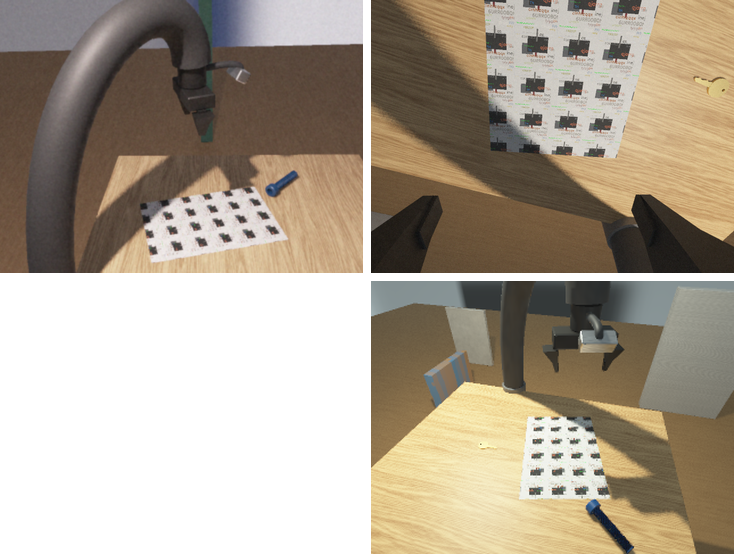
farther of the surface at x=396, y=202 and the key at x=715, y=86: the surface at x=396, y=202
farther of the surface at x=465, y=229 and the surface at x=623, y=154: the surface at x=465, y=229
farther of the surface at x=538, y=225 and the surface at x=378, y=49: the surface at x=538, y=225
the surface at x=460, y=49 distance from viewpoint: 30.3 cm
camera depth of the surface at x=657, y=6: 28.9 cm
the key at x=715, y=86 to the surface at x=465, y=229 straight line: 178.3 cm
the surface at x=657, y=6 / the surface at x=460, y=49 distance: 25.3 cm
